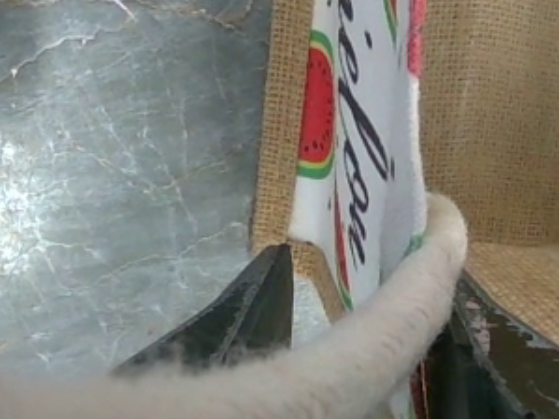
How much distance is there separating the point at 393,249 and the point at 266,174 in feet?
0.412

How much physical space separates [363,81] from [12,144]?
0.136 m

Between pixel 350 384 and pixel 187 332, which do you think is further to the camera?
pixel 187 332

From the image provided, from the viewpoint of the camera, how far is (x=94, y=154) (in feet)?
0.783

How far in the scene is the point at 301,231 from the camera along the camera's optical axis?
9.74 inches

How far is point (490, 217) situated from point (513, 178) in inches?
0.66

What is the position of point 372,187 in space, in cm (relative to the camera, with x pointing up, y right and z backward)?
(0.4, 1.8, -13.6)

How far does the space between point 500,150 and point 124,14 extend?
13.7 centimetres

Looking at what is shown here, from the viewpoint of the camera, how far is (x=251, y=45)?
23.6 centimetres

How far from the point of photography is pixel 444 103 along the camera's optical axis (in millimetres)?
249

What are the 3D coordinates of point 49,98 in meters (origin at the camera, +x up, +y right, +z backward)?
(0.034, -0.070, -0.231)

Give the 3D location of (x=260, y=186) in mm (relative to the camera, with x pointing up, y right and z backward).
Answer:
(8, -6, -247)

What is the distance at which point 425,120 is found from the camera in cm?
25.0

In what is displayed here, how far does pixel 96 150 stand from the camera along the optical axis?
0.238 meters

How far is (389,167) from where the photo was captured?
12.3 cm

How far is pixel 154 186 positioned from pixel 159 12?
0.056m

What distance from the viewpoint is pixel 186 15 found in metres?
0.230

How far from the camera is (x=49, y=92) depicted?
0.758 feet
